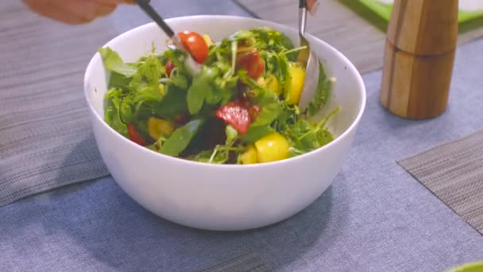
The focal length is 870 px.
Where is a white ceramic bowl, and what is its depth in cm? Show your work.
Location: (222, 183)
Opposite edges: (96, 137), (346, 152)
Size in pixels = √((346 - 96)² + (152 - 137)²) = 250 px
Real size ≈ 21.3 cm
Depth = focal length · real size / size in pixels = 870 · 21.3 / 250 = 74.1 cm
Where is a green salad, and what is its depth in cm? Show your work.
Location: (218, 99)
Opposite edges: (106, 94), (338, 108)
Size in pixels = √((338 - 106)² + (108 - 94)²) = 232 px
Real size ≈ 20.5 cm
Depth = focal length · real size / size in pixels = 870 · 20.5 / 232 = 76.9 cm
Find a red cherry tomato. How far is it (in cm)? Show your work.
Location: (235, 116)
Opposite edges: (222, 106), (249, 126)
Size in pixels = √((249 - 222)² + (126 - 106)²) = 34 px
Real size ≈ 2.9 cm
Depth = focal length · real size / size in pixels = 870 · 2.9 / 34 = 74.2 cm
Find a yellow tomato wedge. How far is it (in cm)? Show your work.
Location: (295, 83)
Opposite edges: (292, 104), (297, 64)
Size in pixels = √((297 - 292)² + (104 - 64)²) = 40 px
Real size ≈ 3.9 cm
Depth = focal length · real size / size in pixels = 870 · 3.9 / 40 = 84.8 cm
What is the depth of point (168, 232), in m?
0.783
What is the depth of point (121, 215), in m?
0.800
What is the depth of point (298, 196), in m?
0.748
